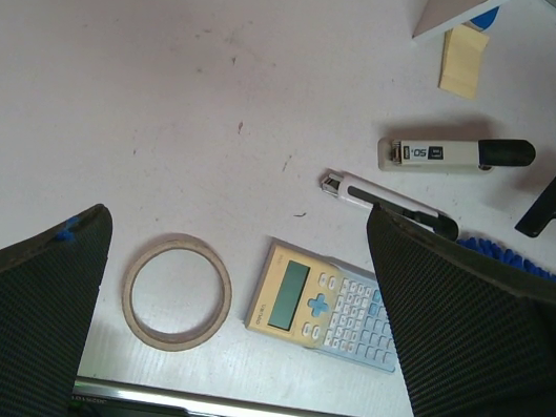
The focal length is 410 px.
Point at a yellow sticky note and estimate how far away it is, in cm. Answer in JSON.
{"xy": [466, 43], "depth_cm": 45.9}
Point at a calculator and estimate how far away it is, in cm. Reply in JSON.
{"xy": [316, 304], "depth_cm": 37.5}
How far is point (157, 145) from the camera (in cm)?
35.7
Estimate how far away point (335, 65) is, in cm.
41.6
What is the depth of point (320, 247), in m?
0.398
